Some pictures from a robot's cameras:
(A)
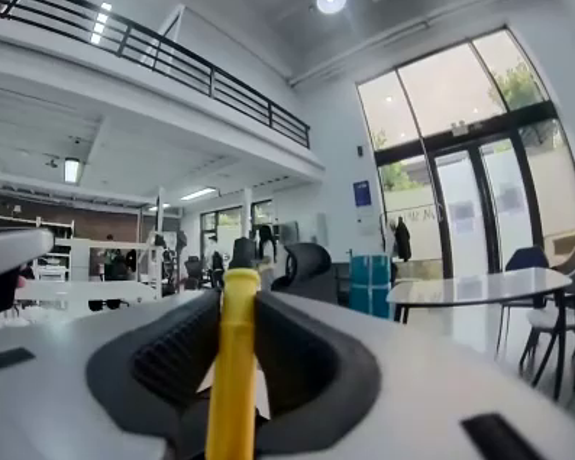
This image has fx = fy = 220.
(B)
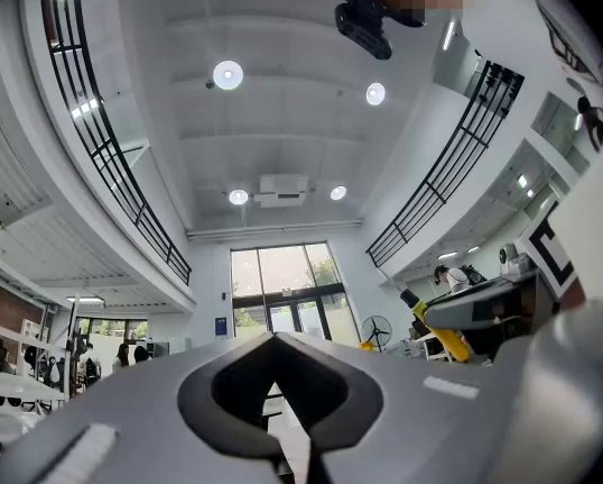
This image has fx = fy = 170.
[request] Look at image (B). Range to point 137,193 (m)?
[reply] 2.00 m
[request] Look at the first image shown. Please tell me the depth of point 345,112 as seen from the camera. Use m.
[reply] 4.06 m
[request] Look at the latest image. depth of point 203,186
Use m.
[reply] 4.48 m
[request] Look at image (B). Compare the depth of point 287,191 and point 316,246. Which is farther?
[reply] Point 316,246
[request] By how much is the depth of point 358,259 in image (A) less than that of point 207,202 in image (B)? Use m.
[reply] 1.73 m
